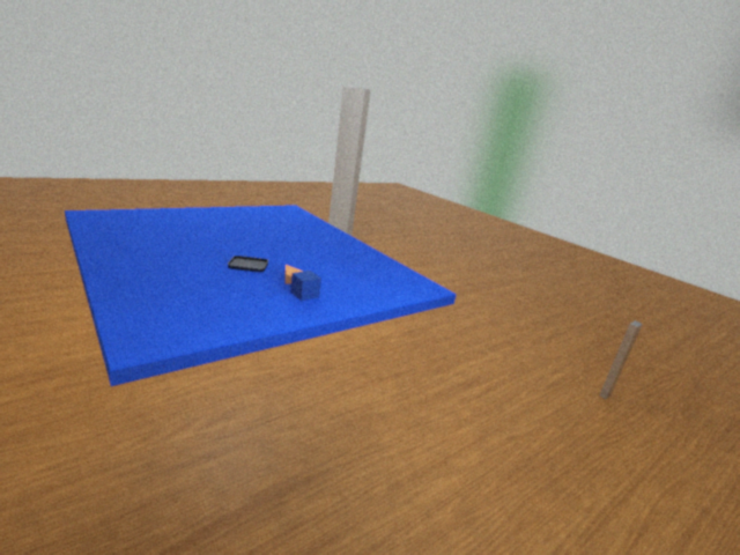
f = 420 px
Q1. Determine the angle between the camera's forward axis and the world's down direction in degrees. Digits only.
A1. 68

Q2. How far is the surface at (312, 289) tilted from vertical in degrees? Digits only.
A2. 0

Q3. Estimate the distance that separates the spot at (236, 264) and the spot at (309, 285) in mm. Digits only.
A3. 243

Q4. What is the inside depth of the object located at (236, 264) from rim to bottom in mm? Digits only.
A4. 8

